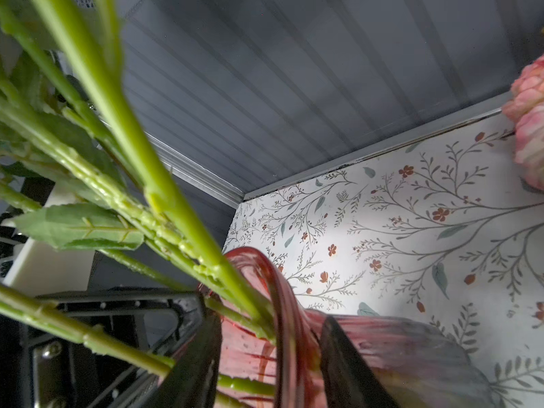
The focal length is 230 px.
Prompt: Camera-to-spot at pixel column 111, row 311 range?
Response: 111 millimetres

Prompt: Tell me the distance from the viewpoint to the spot at pixel column 300, row 379.
Response: 75 millimetres

Prompt: Tell me the distance from the camera to the spot at pixel column 508, row 269.
Response: 195 millimetres

Prompt: Looking at this photo, would you say the spot at pixel column 358, row 362 is nearer to the camera than the spot at pixel column 454, row 336?
Response: yes

Prompt: Compute the depth of the spot at pixel column 94, row 388 in camera coordinates.
Response: 107 millimetres

Prompt: distance from camera to the spot at pixel column 483, row 352?
Response: 188 millimetres

Prompt: Roughly how far is the spot at pixel column 358, row 362 from the spot at pixel column 508, row 269 in the actual scene?
Response: 215 millimetres

